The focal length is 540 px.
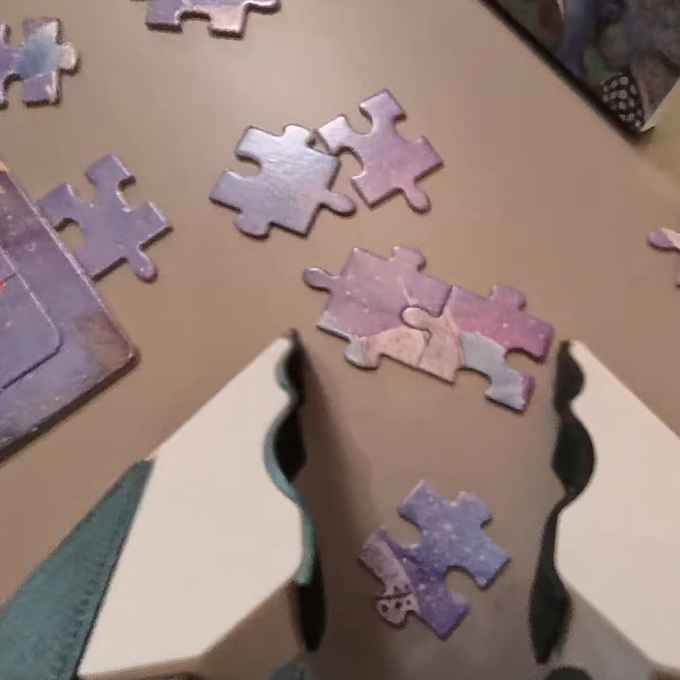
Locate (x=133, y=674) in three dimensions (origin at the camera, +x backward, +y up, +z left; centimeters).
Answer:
(-6.3, -3.8, 2.2)

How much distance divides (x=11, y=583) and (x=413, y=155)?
6.38 inches

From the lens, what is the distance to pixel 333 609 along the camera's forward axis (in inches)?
5.39

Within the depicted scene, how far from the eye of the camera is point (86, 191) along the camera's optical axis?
18.4 cm

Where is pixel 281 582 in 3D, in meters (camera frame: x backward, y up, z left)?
(-0.070, -0.032, 0.007)

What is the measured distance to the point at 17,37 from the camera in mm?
205

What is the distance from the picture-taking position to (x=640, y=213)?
0.508 feet

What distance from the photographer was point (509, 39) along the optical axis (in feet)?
0.586

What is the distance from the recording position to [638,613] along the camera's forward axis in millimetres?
59

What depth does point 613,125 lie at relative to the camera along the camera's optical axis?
6.47 inches

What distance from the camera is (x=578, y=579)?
0.064 metres

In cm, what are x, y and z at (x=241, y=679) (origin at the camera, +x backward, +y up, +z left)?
(-6.6, -4.2, 1.1)

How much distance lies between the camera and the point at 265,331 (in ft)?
0.534
